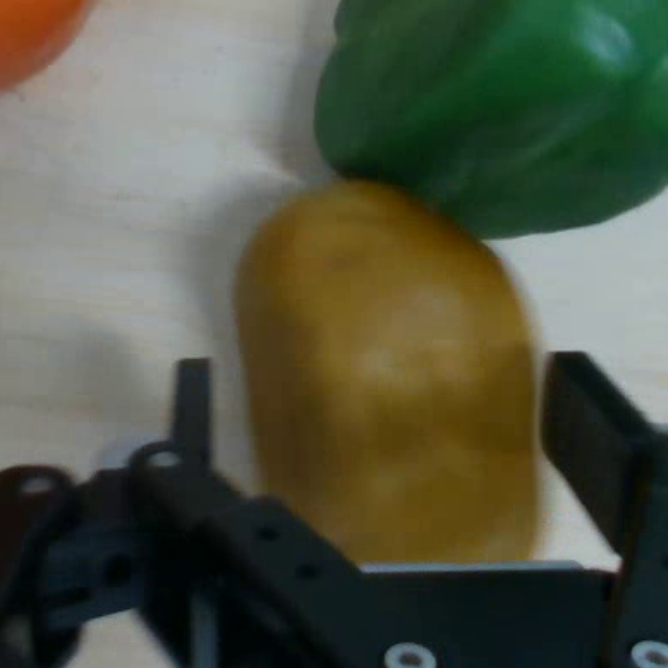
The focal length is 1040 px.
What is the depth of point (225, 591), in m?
0.12
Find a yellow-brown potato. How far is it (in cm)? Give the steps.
Pixel: (387, 340)
Opposite edges: (247, 374), (535, 370)
Span in pixels = sqrt((535 - 247)^2 + (374 - 370)^2) = 288 px
Actual span: about 5.6 cm
Depth = focal length * actual span / span in pixels = 1040 * 5.6 / 288 = 20.2 cm
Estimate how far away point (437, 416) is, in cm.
19.3
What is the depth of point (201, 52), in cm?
25.4
